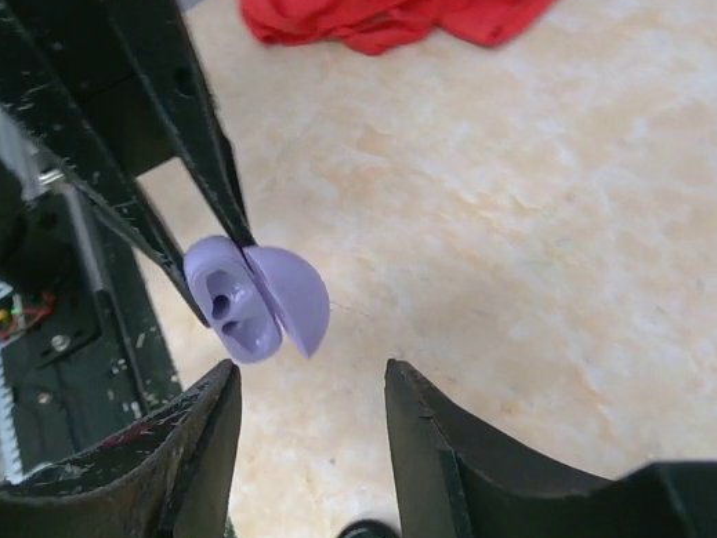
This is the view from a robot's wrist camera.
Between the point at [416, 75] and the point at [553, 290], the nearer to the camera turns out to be the point at [553, 290].
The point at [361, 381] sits 395mm from the camera.
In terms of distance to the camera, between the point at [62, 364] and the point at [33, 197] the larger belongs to the point at [33, 197].
